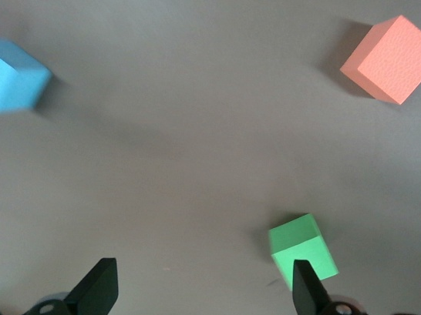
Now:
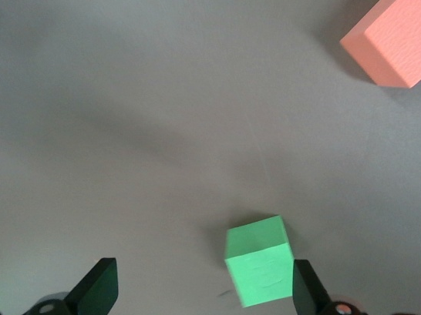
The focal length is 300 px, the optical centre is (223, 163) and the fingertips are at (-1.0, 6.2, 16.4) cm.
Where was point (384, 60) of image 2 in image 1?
[376, 86]
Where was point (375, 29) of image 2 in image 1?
[366, 65]
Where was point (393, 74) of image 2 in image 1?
[385, 95]
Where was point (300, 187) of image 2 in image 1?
[324, 188]
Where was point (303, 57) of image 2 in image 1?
[311, 85]
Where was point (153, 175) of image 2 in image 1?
[200, 192]
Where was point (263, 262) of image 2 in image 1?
[302, 253]
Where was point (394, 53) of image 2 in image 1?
[383, 81]
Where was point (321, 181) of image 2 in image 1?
[340, 181]
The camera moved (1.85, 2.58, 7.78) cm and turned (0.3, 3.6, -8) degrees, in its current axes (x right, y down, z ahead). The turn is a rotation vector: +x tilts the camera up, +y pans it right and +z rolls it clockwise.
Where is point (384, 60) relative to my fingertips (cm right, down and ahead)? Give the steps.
Match in image 1: (376, 86)
Lens distortion: small
Corrected for the turn = (376, 86) rotated by (-0.3, -3.6, 8) degrees = (362, 110)
Disparity in y = 110 − 60 = 50 px
Pixels from centre = 110 − 163 = -53 px
Depth = (focal length × move down − pixels from centre × move ahead) / disparity = (300 × 2.58 − (-53) × 7.78) / 50 = (774 − (-412.34)) / 50 = 1186.34 / 50 = 23.7 cm
Right of the camera ≈ 12.8 cm
Down from the camera ≈ -8.3 cm
From the fingertips = (right, down, depth) − fingertips = (12.8, -8.3, 23.7) − (-1.0, 6.2, 16.4) = (13.8, -14.5, 7.3) cm
Between the fingers? no
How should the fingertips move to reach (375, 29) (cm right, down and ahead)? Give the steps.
Match in image 1: (366, 65)
Lens distortion: small
Corrected for the turn = (366, 65) rotated by (-0.3, -3.6, 8) degrees = (355, 88)
Disparity in y = 88 − 29 = 59 px
Pixels from centre = 88 − 163 = -75 px
Depth = (focal length × move down − pixels from centre × move ahead) / disparity = (300 × 2.58 − (-75) × 7.78) / 59 = (774 − (-583.5)) / 59 = 1357.5 / 59 = 23.0 cm
Right of the camera ≈ 11.8 cm
Down from the camera ≈ -10.5 cm
From the fingertips = (right, down, depth) − fingertips = (11.8, -10.5, 23.0) − (-1.0, 6.2, 16.4) = (12.8, -16.7, 6.6) cm
Between the fingers? no
